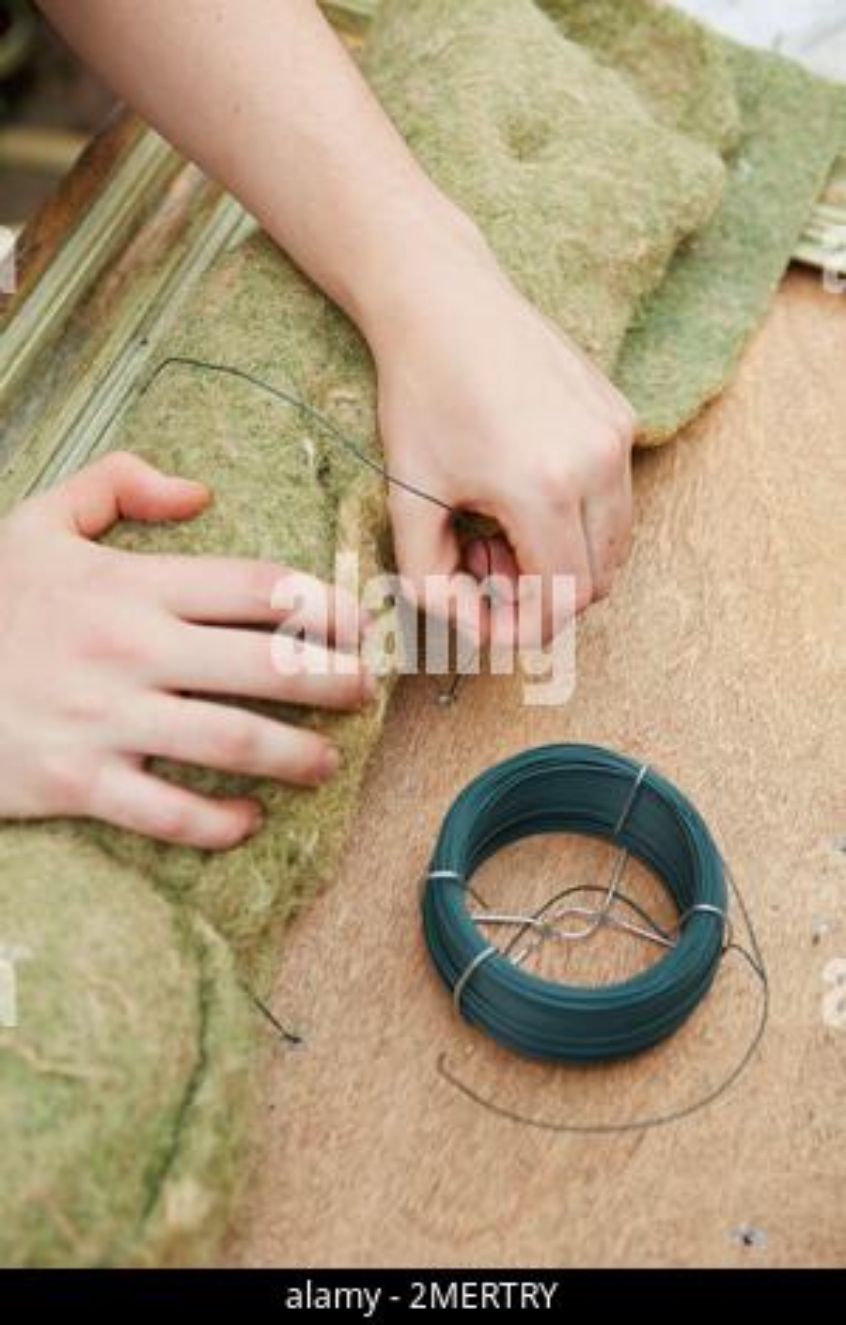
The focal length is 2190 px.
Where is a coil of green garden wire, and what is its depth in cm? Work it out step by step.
Location: (587, 813)
Endpoints: (565, 745), (587, 1061)
Size in the image = √((587 - 565)² + (1061 - 745)²) = 317 px
Real size ≈ 10.0 cm
Depth = focal length · real size / size in the image = 2190 · 10.0 / 317 = 69.1 cm
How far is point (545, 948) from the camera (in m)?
0.704
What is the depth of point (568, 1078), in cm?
67.6
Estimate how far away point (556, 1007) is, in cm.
66.1
